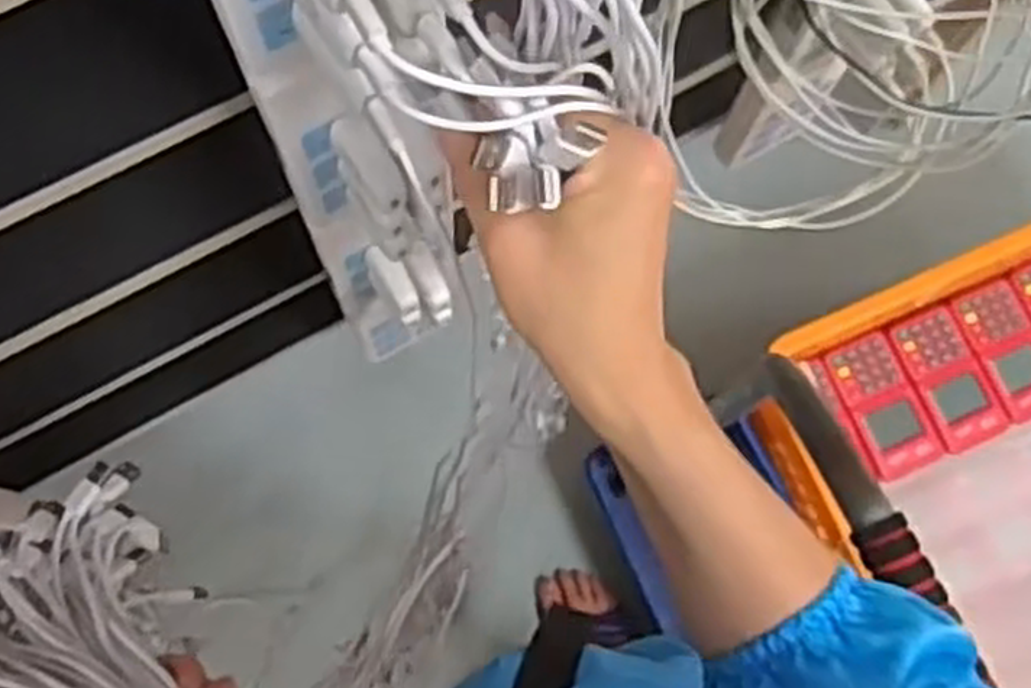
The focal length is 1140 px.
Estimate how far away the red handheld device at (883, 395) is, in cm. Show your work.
Endpoints: (847, 341), (915, 470)
True span ≈ 13.8 cm
Span in the image = √((915 - 847)² + (470 - 341)²) = 146 px
Depth = focal length · true span / span in the image = 1140 · 13.8 / 146 = 107.8 cm
